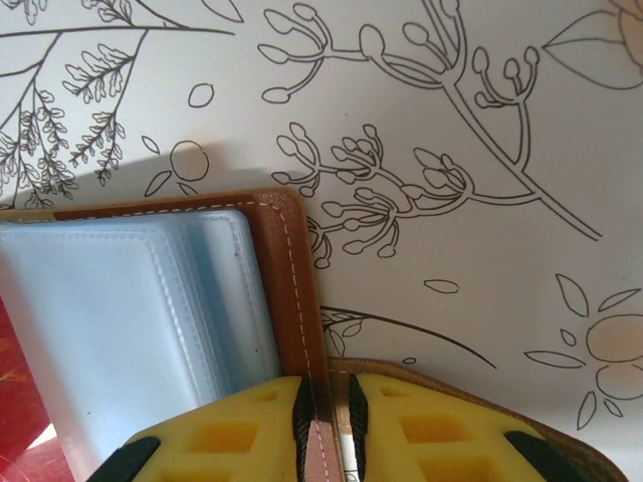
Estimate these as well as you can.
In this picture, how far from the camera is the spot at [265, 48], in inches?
2.9 inches

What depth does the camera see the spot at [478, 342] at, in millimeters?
82 millimeters

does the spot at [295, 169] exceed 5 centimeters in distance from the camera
yes

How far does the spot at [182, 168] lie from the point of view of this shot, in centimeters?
8.4 centimeters

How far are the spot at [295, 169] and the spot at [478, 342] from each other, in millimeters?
53 millimeters

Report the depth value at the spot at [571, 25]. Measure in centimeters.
6.1 centimeters

